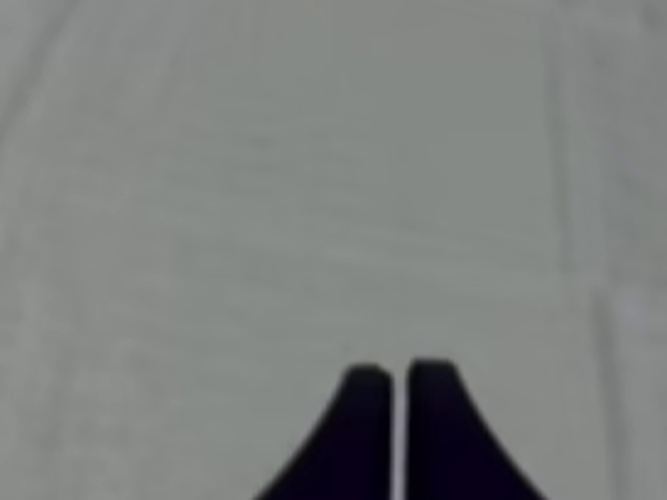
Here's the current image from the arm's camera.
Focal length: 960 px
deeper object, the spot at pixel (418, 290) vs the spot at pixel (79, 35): The spot at pixel (79, 35).
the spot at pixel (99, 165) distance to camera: 356 millimetres.
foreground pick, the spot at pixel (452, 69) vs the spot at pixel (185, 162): The spot at pixel (185, 162).
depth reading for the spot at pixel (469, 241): 357 millimetres.
